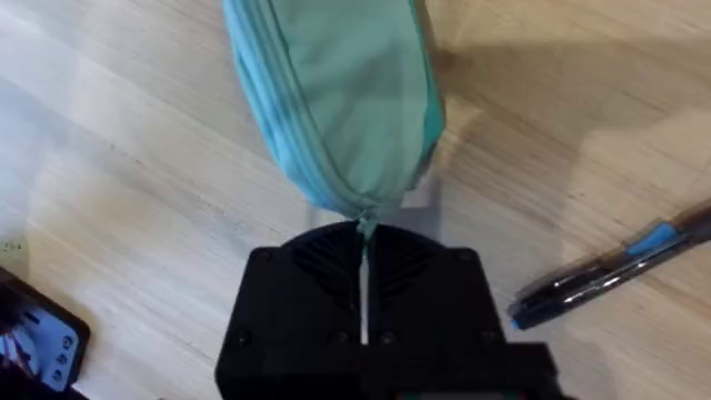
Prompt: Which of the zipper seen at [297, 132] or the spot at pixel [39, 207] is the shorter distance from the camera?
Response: zipper seen at [297, 132]

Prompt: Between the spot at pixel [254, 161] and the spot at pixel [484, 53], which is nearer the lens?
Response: spot at pixel [484, 53]

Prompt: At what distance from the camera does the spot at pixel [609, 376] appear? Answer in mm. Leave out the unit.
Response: 226

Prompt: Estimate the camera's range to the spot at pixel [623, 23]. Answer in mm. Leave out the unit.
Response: 186

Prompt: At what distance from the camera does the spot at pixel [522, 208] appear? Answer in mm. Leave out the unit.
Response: 216

